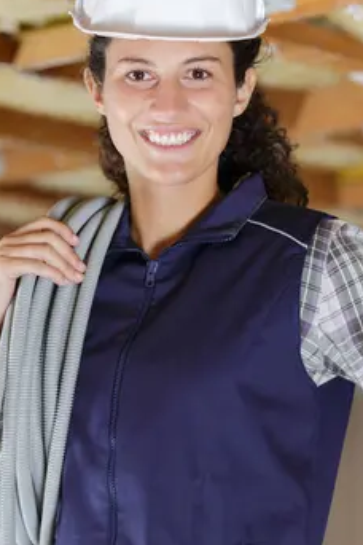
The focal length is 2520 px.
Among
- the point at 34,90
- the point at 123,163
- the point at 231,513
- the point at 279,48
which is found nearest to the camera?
the point at 231,513

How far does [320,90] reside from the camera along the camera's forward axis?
261 inches

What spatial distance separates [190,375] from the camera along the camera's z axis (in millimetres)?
2781

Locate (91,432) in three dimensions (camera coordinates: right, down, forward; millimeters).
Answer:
(-103, 184, 2889)

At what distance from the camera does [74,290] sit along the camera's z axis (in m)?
3.02

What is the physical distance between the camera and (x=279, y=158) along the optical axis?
3274 mm

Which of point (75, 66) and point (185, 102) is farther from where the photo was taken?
point (75, 66)

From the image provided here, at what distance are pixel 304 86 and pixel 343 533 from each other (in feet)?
19.3

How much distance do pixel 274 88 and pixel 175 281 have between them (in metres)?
3.77

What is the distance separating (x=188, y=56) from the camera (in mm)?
2903

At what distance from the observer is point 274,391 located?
110 inches

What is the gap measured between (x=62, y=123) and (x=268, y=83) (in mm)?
640

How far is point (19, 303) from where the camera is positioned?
3.03m

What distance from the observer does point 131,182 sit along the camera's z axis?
310cm

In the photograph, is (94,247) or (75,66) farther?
(75,66)

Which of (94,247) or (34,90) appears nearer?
(94,247)

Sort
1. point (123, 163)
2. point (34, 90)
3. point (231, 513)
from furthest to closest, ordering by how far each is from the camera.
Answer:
point (34, 90), point (123, 163), point (231, 513)

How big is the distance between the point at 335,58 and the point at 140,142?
277 cm

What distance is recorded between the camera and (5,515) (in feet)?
9.85

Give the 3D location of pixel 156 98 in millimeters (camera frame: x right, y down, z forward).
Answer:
(-28, -199, 2887)

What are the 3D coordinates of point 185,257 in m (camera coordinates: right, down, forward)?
(0.00, -0.02, 2.97)

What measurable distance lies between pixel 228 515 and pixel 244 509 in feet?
0.07

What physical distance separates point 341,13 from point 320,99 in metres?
1.02
